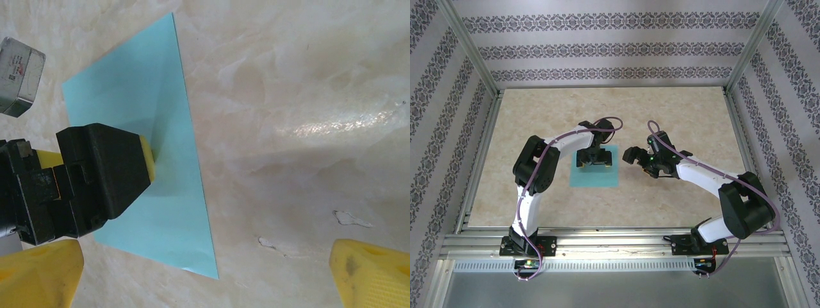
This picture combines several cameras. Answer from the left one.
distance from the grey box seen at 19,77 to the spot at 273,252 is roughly 19.9 cm
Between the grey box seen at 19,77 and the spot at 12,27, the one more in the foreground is the grey box seen at 19,77.
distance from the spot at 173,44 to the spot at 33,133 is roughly 32.6 cm
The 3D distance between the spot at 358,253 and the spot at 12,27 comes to 49.0 cm.
